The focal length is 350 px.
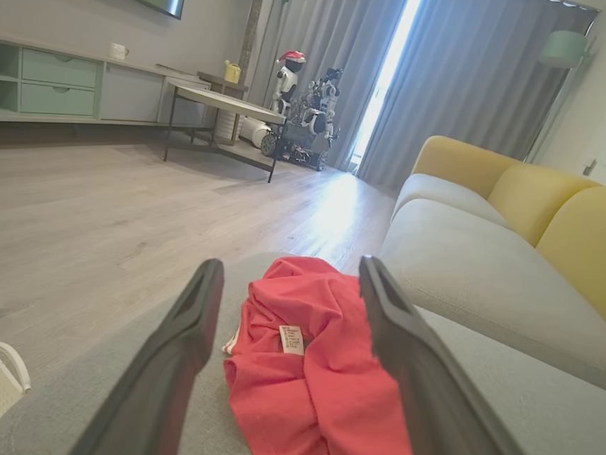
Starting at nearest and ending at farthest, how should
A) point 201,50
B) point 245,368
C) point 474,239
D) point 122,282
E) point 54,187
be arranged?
1. point 245,368
2. point 122,282
3. point 474,239
4. point 54,187
5. point 201,50

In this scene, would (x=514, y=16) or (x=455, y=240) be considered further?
(x=514, y=16)

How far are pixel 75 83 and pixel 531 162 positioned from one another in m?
3.529

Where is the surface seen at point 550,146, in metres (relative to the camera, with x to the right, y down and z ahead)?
(1.994, -0.656, 2.813)

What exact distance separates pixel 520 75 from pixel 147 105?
129.34 inches

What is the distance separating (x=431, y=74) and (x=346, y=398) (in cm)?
384.5

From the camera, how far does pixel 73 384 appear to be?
0.884ft

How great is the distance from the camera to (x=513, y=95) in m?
3.321

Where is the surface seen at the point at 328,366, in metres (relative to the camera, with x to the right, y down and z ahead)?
(0.023, 0.124, 0.304)

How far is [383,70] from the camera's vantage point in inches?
143.70

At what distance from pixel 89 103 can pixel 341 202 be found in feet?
5.636

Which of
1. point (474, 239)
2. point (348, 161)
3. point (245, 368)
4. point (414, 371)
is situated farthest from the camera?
point (348, 161)

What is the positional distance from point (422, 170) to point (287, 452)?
299.2 cm

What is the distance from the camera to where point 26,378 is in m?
0.441

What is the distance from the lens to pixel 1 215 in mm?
1050

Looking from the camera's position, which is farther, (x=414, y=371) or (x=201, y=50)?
(x=201, y=50)

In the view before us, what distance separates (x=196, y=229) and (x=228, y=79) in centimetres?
207.6

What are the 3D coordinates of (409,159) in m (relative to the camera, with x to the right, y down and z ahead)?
(1.135, -0.722, 3.723)

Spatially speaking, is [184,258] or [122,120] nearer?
[184,258]

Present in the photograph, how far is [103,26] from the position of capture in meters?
2.070

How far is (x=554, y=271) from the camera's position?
110.1 centimetres

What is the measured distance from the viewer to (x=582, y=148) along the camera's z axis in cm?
226.3

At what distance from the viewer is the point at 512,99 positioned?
333.1 cm
